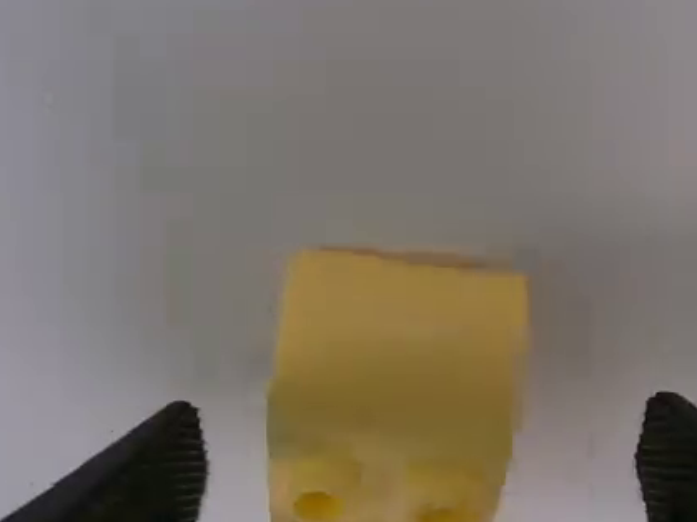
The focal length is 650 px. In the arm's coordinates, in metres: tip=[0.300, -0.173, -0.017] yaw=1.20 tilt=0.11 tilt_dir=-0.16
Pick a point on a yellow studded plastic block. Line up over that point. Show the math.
Yellow studded plastic block: at (396, 368)
Where the gripper would land: (423, 434)
Offset right in the image ≈ -0.003 m
Offset up in the image ≈ 0.018 m
Image right, in the arm's axes = (cos(yaw), sin(yaw)) = (cos(1.20), sin(1.20)) = (0.362, 0.932)
Image up, in the arm's axes = (-sin(yaw), cos(yaw)) = (-0.932, 0.362)
Move = offset right * image right + offset up * image up = -0.003 * (0.362, 0.932) + 0.018 * (-0.932, 0.362) = (-0.018, 0.004) m
Target = tip + move = (0.300, -0.173) + (-0.018, 0.004) = (0.282, -0.169) m
Distance to move = sqrt((-0.018)^2 + 0.004^2) = 0.018 m
Lined up before moving (within 0.02 m)? 0.018 < 0.02, so yes
